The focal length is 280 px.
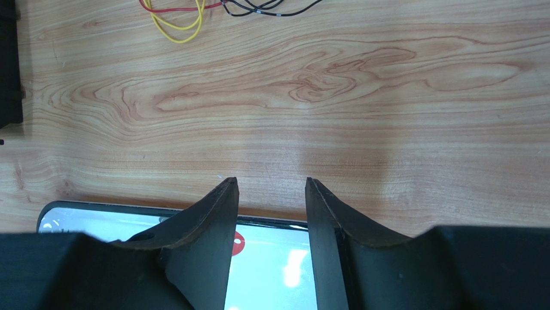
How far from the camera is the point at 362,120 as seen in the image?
0.180m

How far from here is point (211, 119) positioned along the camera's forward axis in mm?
225

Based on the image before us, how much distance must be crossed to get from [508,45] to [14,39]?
46.5 cm

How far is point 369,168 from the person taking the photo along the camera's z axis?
0.591 ft

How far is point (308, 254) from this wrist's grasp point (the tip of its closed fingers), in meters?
0.076

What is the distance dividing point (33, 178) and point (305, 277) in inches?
13.51

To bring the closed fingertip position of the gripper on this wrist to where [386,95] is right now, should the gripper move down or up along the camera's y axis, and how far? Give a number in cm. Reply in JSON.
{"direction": "up", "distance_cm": 5.4}

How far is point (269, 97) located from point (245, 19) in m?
0.062

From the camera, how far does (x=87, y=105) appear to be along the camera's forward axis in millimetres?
283

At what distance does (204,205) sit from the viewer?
0.103m

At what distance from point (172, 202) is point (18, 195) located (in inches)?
9.76

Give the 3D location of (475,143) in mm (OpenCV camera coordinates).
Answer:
(117, -6, 157)

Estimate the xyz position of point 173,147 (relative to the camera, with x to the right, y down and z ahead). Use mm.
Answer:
(-85, -6, 242)

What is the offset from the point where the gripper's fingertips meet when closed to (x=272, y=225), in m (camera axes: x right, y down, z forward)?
(0.001, 0.032, 0.043)

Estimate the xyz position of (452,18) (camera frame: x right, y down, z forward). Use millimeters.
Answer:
(104, -78, 157)

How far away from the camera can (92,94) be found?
27.8 centimetres

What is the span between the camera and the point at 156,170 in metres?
0.252

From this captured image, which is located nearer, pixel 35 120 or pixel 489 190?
pixel 489 190

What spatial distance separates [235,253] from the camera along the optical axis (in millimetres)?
221

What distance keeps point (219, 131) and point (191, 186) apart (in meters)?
0.055

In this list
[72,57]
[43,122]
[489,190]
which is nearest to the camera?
[489,190]

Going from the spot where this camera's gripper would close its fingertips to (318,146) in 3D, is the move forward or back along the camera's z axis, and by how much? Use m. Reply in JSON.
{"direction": "forward", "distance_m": 0.043}

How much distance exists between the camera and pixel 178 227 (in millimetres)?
82

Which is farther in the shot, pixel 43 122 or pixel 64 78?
pixel 43 122

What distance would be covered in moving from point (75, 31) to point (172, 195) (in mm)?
202

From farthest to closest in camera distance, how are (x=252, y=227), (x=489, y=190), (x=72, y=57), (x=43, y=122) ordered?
(x=43, y=122)
(x=72, y=57)
(x=252, y=227)
(x=489, y=190)
